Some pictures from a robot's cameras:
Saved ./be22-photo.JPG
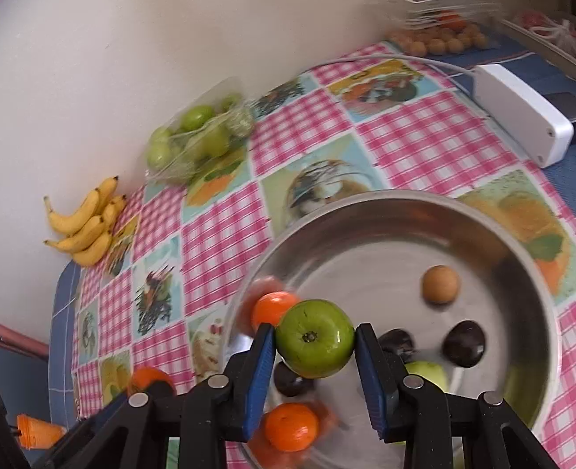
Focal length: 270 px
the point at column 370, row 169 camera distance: 24.4cm.
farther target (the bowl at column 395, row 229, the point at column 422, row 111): The point at column 422, row 111.
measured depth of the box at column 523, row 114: 15.3cm.
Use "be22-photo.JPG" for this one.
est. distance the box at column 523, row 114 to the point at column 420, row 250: 16.4cm.
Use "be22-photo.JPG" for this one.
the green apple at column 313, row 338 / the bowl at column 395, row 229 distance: 12.3cm.
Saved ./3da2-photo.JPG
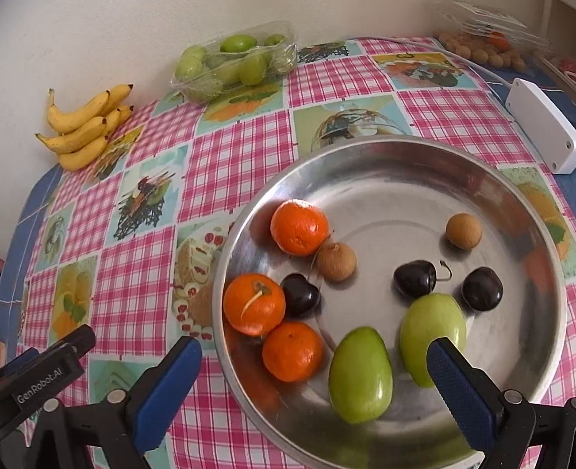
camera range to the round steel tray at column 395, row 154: 19.7cm.
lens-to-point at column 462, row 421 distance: 5.9cm.
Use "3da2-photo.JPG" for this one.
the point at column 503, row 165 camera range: 19.2cm.
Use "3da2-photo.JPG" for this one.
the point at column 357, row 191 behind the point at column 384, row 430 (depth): 8.5cm.
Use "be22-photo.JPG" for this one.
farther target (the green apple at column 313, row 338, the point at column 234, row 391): The green apple at column 313, row 338.
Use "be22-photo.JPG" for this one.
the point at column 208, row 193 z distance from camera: 34.7cm.
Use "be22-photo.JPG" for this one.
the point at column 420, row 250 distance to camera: 18.5cm.
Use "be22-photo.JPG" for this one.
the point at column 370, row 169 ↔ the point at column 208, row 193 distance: 21.0cm.
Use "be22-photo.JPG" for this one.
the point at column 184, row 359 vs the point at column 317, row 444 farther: The point at column 184, row 359.
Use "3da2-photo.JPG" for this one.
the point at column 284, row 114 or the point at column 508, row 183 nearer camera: The point at column 508, row 183.
